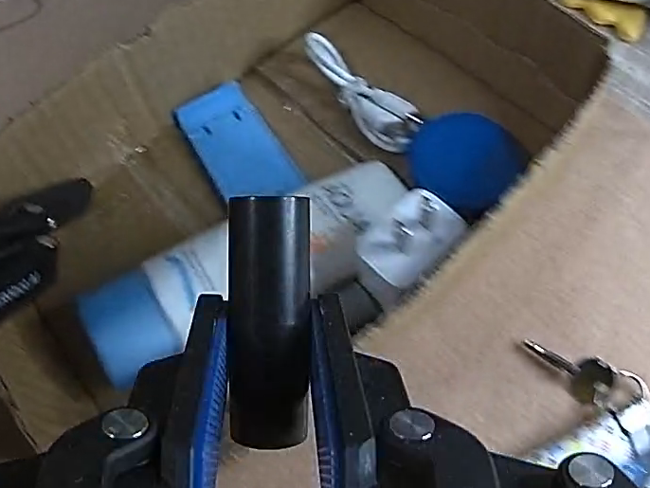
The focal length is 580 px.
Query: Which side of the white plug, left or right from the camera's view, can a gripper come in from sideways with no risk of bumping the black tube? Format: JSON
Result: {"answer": "right"}
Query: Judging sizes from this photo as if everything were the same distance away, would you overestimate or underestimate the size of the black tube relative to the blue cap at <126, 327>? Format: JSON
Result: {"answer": "overestimate"}
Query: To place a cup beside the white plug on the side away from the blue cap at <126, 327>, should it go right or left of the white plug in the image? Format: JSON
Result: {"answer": "right"}
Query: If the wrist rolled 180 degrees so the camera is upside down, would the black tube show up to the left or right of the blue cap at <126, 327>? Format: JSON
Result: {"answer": "left"}
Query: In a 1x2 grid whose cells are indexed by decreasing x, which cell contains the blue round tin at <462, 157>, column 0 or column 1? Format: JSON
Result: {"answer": "column 0"}
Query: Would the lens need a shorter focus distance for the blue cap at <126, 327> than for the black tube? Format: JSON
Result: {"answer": "no"}
